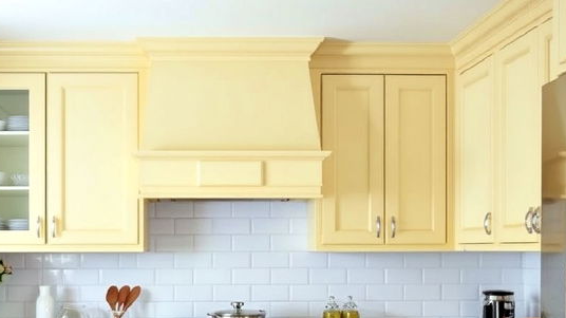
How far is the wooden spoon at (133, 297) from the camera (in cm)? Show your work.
Edge pixels: (137, 285), (124, 312)
Physical size parallel to the image plane ≈ 16.0 cm
Size in the image = √((137 - 124)² + (312 - 285)²) = 30 px
Focal length ≈ 750 px
Depth = focal length × physical size / size in the image = 750 × 16.0 / 30 = 400.0 cm
